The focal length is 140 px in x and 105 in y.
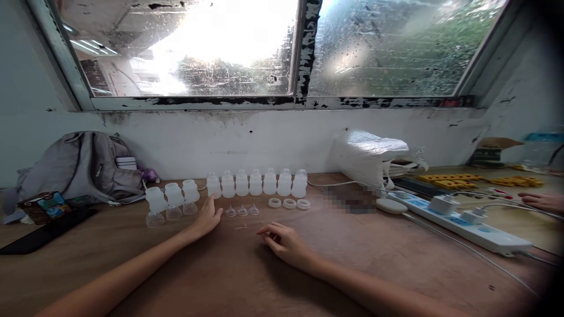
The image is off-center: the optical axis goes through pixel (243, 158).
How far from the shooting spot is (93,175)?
0.537 meters

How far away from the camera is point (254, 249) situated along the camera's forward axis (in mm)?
318

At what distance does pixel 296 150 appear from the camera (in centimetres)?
69.3

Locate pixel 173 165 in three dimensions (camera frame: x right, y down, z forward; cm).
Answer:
(-34.8, 4.3, 68.9)

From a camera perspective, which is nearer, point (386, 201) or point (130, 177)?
point (386, 201)

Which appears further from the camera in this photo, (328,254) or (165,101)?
(165,101)

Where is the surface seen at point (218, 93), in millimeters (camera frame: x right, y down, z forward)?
(-109, -378, 610)

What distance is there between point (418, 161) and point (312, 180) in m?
0.571

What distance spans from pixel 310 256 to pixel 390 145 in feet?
1.611

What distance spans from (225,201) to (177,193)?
0.559ft

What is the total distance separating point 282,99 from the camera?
622 mm

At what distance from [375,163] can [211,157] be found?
627mm

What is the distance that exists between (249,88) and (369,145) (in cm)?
55.1

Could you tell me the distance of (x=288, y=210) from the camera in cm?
44.9

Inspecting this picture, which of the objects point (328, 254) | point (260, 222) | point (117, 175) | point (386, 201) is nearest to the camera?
point (328, 254)

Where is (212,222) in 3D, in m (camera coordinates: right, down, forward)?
(-0.075, 0.209, 0.345)

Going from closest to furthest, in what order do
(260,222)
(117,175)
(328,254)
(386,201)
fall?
1. (328,254)
2. (260,222)
3. (386,201)
4. (117,175)

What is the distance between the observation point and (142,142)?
0.626 m

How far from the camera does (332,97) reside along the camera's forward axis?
68.3 cm

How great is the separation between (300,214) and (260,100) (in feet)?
1.991

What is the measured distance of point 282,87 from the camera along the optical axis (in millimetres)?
611

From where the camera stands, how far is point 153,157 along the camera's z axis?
2.169ft

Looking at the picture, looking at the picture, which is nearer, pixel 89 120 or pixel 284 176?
pixel 284 176
